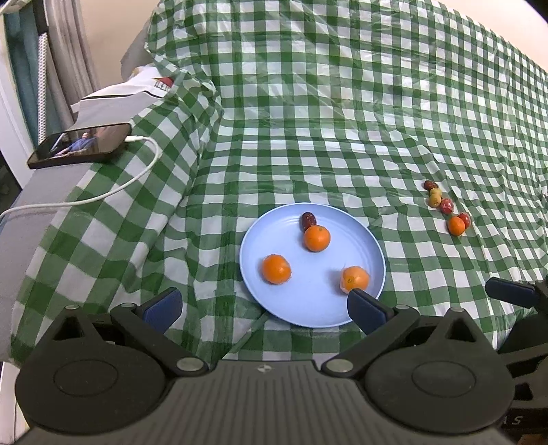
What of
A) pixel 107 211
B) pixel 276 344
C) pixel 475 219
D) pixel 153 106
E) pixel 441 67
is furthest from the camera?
pixel 441 67

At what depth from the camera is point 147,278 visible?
0.25 metres

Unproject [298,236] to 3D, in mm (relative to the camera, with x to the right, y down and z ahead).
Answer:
(48, 13, 379)

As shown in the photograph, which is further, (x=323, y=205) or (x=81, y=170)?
(x=323, y=205)

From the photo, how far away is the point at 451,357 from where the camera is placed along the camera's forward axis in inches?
2.01

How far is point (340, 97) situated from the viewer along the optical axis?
1.851ft

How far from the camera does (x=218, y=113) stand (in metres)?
0.54

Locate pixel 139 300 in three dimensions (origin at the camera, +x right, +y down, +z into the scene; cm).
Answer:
(-12.2, 6.9, 21.5)

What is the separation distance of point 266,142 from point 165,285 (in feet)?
1.33

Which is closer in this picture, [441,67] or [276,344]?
[276,344]

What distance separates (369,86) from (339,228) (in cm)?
43.7

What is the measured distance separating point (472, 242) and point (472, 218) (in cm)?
7.3

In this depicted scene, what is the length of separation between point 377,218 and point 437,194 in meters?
0.17

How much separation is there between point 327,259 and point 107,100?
1.511 feet

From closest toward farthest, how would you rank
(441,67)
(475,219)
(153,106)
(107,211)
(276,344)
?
(107,211) < (276,344) < (153,106) < (475,219) < (441,67)

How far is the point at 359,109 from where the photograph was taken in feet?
1.89

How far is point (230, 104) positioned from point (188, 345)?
0.54 meters

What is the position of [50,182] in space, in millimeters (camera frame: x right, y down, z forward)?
(-262, -55, 222)

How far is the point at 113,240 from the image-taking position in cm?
23.6

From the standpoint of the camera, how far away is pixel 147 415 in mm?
38

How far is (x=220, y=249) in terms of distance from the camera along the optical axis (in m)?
0.36

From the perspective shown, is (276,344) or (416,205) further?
(416,205)

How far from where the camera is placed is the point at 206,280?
32.3 cm
